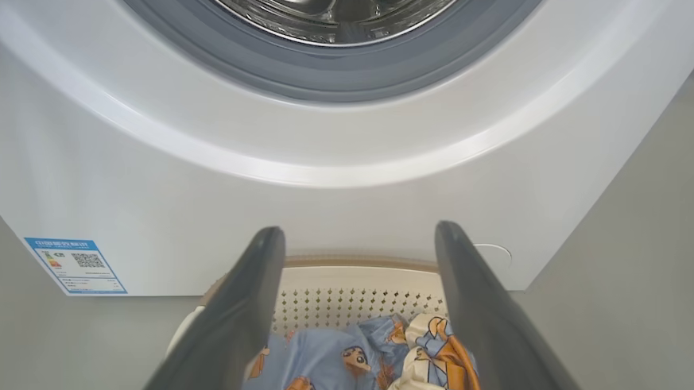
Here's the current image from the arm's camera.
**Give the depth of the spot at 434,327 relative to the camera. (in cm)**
40.9 centimeters

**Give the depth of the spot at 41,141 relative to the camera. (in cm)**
31.2 centimeters

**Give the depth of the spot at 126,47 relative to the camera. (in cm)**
28.3 centimeters

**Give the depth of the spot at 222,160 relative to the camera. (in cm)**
34.5 centimeters

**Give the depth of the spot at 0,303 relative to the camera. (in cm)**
48.9 centimeters

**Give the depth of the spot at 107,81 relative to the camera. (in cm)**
29.8 centimeters

